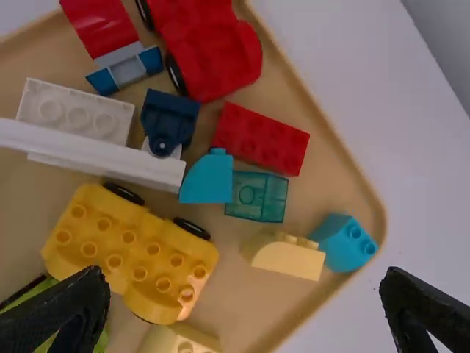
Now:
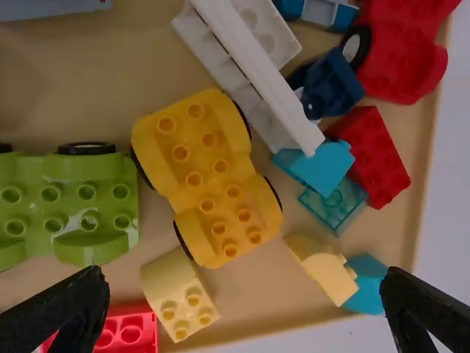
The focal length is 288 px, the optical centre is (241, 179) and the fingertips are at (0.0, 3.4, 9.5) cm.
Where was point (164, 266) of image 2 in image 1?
[150, 342]
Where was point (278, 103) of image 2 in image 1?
[125, 166]
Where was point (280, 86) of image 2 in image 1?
[118, 152]
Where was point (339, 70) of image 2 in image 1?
[162, 103]
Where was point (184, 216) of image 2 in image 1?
[127, 294]
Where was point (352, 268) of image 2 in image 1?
[312, 238]
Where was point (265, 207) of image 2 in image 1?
[188, 244]
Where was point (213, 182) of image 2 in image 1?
[131, 252]
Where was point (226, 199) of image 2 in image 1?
[151, 259]
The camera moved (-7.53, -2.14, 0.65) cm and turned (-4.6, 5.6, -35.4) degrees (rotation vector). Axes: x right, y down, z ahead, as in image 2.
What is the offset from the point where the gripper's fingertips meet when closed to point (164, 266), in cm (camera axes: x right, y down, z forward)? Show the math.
Same point in image 1: (150, 342)
Lens distortion: small
With the camera's turn undone = (150, 342) rotated by (4.6, -5.6, 35.4) degrees = (50, 230)
Parallax in x = 50 - 164 = -114 px
Pixels from centre = 50 - 241 = -191 px
Depth = (focal length × move right - pixels from centre × move ahead) / parallax = (288 × (-7.53) - (-191) × 0.65) / (-114) = (-2168.64 - (-124.15)) / (-114) = -2044.49 / (-114) = 17.9 cm
Right of the camera = (x - centre x) × depth / focal length = (164 - 241) × 17.9 / 288 = -4.8 cm
Down from the camera = (y - centre y) × depth / focal length = (266 - 179) × 17.9 / 288 = 5.4 cm
From the fingertips = (right, down, depth) - fingertips = (-4.8, 5.4, 17.9) - (0.0, 3.4, 9.5) = (-4.8, 2.0, 8.4) cm
Is that point where the fingertips would close? no
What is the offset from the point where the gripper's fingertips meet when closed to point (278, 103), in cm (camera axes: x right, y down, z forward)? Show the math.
Same point in image 1: (125, 166)
Lens distortion: small
With the camera's turn undone = (125, 166) rotated by (4.6, -5.6, 35.4) degrees = (129, 65)
Parallax in x = 129 - 278 = -149 px
Pixels from centre = 129 - 241 = -112 px
Depth = (focal length × move right - pixels from centre × move ahead) / parallax = (288 × (-7.53) - (-112) × 0.65) / (-149) = (-2168.64 - (-72.8)) / (-149) = -2095.84 / (-149) = 14.1 cm
Right of the camera = (x - centre x) × depth / focal length = (278 - 241) × 14.1 / 288 = 1.8 cm
Down from the camera = (y - centre y) × depth / focal length = (103 - 179) × 14.1 / 288 = -3.7 cm
From the fingertips = (right, down, depth) - fingertips = (1.8, -3.7, 14.1) - (0.0, 3.4, 9.5) = (1.8, -7.1, 4.6) cm
Is that point where the fingertips would close? no
